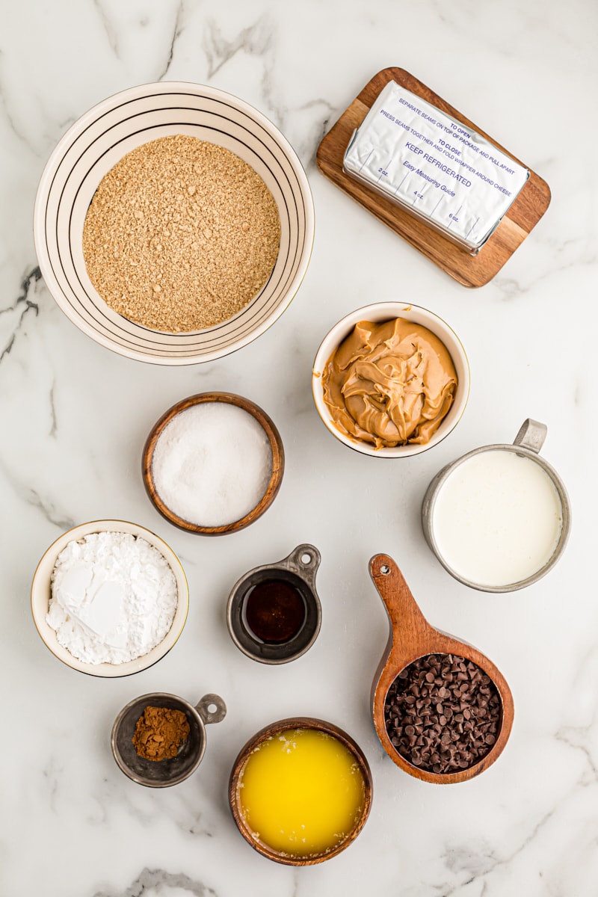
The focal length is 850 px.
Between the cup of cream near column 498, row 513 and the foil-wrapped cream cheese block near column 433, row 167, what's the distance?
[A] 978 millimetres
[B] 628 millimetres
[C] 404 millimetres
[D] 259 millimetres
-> [D]
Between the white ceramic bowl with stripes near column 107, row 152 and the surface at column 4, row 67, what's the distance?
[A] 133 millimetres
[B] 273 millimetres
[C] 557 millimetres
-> [A]
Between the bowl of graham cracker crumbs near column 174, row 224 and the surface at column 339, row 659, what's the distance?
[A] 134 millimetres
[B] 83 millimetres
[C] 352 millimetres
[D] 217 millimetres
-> [C]
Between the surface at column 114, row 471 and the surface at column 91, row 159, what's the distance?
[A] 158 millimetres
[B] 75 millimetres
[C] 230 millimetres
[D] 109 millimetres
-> [C]
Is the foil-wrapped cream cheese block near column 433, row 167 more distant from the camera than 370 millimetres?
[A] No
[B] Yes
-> [B]
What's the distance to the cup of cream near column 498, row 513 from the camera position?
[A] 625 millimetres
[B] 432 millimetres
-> [A]
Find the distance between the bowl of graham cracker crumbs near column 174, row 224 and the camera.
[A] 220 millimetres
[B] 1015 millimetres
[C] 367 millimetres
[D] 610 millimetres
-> [D]
